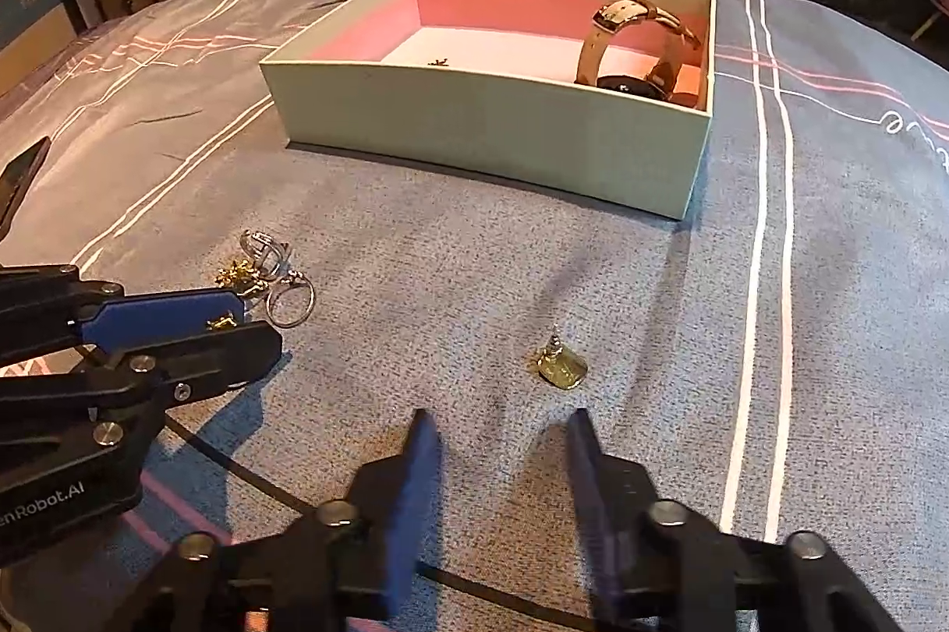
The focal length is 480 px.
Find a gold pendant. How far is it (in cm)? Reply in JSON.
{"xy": [561, 367], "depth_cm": 13.8}
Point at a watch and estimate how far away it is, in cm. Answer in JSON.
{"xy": [626, 12], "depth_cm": 17.8}
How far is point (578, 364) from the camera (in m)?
0.14
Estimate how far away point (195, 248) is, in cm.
18.1
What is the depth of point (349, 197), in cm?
19.1
